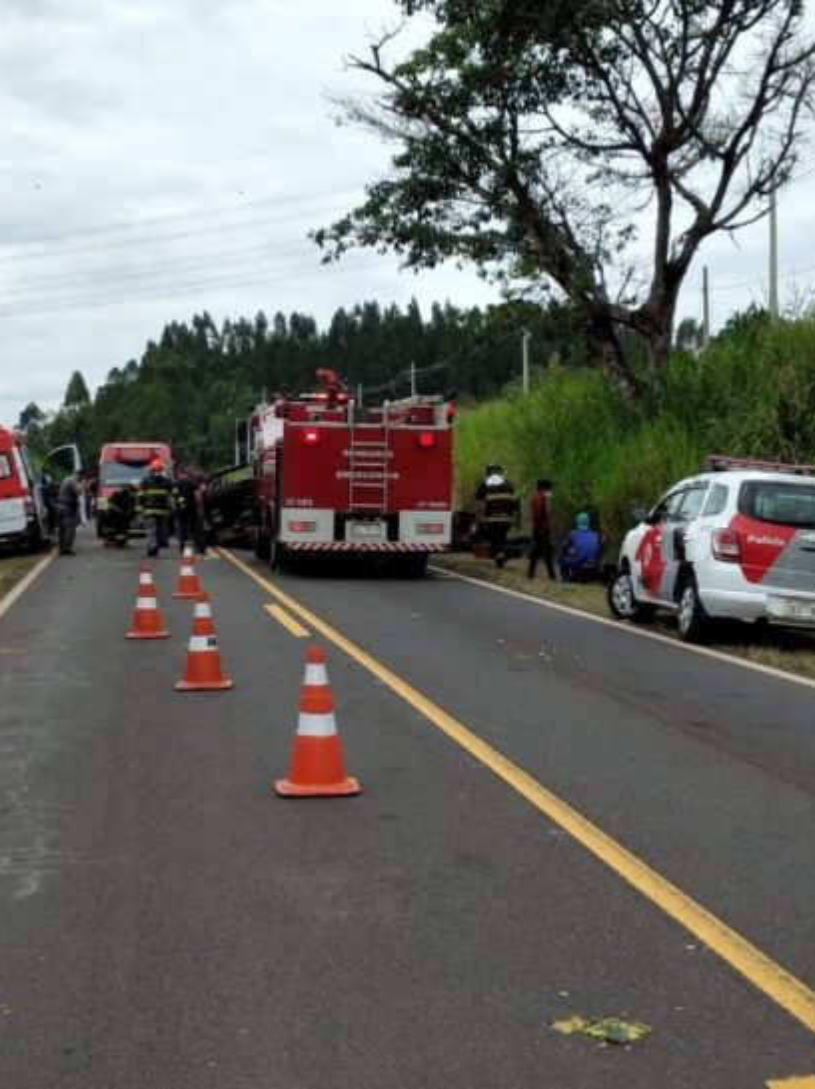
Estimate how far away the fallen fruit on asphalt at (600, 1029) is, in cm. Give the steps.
Opposite edges: (551, 1025), (649, 1035)
Real size ≈ 29.0 cm
Size in the image = √((649 − 551)² + (1035 − 1025)²) = 99 px
Focal length ≈ 1420 px
Distance = focal length × real size / size in the image = 1420 × 29.0 / 99 = 416.0 cm
